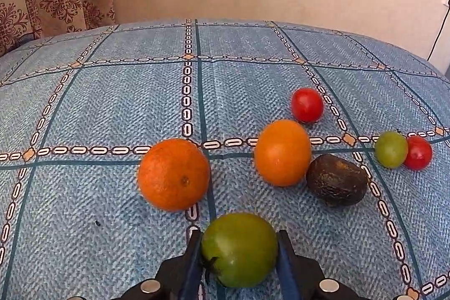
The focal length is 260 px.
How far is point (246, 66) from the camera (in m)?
0.24
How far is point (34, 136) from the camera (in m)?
0.16
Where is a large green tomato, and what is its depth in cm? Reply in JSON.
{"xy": [239, 249], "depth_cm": 10.0}
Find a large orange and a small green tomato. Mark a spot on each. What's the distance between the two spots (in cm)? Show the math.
Large orange: pixel (173, 174), depth ≈ 12.1 cm
Small green tomato: pixel (390, 149), depth ≈ 16.7 cm
Gap across the image ≈ 14.5 cm
Depth gap = 16.7 - 12.1 = 4.6 cm
Total distance = √(gap across the image² + depth gap²) = √(14.5² + 4.6²) = 15.2 cm
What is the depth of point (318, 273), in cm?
8.6
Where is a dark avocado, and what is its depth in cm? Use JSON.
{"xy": [337, 180], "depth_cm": 13.5}
